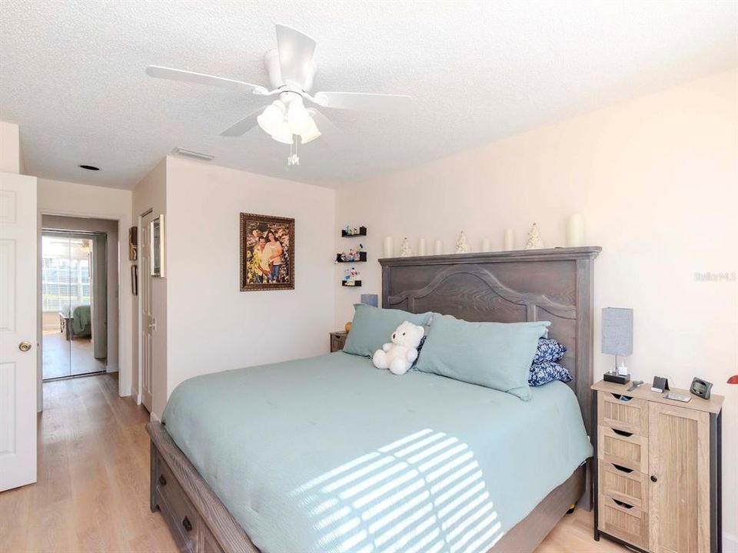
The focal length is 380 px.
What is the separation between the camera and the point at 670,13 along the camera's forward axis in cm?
152

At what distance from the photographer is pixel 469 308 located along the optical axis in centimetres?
297

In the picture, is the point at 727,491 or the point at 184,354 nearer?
the point at 727,491

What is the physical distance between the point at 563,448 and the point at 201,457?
5.93 ft

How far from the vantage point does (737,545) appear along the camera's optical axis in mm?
1901

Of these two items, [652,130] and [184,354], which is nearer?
[652,130]

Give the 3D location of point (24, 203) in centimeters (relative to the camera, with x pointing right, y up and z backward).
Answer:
(-232, 50, -258)

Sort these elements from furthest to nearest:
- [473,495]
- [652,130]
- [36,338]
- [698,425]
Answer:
[36,338] > [652,130] > [698,425] > [473,495]

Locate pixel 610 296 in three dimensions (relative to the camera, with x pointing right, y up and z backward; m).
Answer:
(1.50, -0.13, -2.38)

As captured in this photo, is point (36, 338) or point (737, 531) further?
point (36, 338)

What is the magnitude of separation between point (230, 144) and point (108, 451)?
2.67 meters

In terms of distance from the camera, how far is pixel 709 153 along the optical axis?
2.03 meters

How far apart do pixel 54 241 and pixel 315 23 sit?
5.48m

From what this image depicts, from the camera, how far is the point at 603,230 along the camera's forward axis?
7.93 ft

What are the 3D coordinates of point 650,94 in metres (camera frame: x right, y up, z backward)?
(1.63, 1.05, -2.21)

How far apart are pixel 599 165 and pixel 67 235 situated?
20.9ft

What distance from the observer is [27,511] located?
2316mm

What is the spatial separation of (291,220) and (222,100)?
193cm

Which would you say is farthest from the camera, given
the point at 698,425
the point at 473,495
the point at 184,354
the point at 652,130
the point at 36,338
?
the point at 184,354

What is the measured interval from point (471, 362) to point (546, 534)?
0.91 meters

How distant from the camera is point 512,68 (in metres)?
1.92

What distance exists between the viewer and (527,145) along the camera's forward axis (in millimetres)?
2791

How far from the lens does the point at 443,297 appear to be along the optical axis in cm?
315
